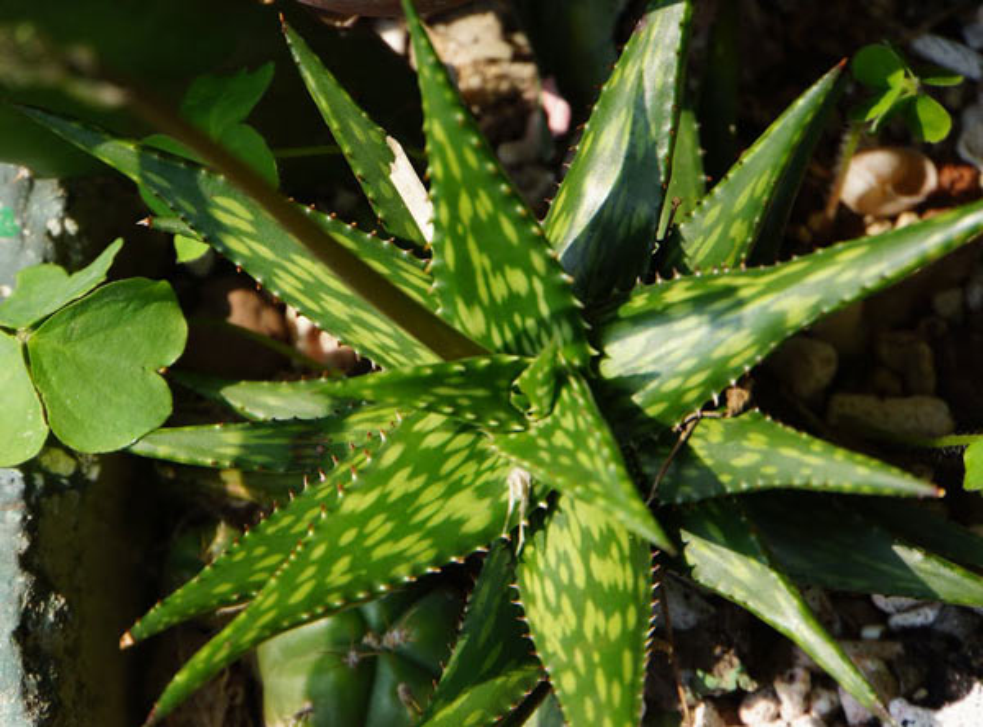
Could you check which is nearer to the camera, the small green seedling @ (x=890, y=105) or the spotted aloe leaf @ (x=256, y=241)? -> That's the spotted aloe leaf.
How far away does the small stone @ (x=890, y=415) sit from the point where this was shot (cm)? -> Approximately 32.3 cm.
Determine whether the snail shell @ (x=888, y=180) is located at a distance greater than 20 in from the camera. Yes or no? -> No
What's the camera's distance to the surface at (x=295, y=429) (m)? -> The depth is 0.267 m.
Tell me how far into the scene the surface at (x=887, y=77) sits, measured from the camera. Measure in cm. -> Around 29.8 cm.
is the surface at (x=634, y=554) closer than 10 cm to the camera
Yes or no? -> No
